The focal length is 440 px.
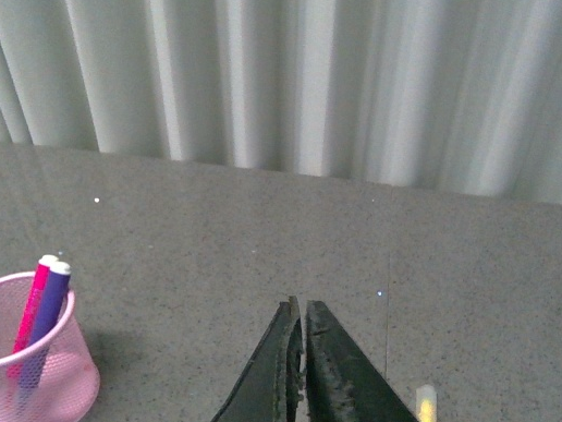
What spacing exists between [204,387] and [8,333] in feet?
0.53

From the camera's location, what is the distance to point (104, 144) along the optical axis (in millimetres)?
744

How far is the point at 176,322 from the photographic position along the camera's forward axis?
41.6 cm

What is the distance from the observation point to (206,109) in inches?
27.59

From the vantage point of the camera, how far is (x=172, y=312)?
42.8 centimetres

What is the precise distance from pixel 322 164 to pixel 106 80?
14.64 inches

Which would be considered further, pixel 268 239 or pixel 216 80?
pixel 216 80

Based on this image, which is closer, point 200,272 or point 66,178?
point 200,272

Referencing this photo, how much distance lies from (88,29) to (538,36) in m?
0.61

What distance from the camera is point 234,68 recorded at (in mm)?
635

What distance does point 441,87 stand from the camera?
0.59 m

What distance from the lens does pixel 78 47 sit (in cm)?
65.6

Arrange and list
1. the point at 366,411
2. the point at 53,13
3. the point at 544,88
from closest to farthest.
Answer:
the point at 366,411 → the point at 544,88 → the point at 53,13

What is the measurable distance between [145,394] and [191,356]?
5.1cm

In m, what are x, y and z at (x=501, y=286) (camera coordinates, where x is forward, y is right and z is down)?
(0.469, 0.237, 0.081)

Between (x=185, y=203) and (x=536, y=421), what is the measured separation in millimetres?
466

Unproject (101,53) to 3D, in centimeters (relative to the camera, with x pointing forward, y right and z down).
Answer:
(66.6, -27.9, -24.4)

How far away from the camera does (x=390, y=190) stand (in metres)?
0.66

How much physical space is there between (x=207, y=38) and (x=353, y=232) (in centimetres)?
36.2

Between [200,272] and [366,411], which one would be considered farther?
[200,272]

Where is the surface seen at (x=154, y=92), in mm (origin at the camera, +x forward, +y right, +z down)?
(717, -211, -198)

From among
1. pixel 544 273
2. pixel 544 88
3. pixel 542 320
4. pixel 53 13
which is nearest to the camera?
pixel 542 320

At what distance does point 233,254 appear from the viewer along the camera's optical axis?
51.1 cm
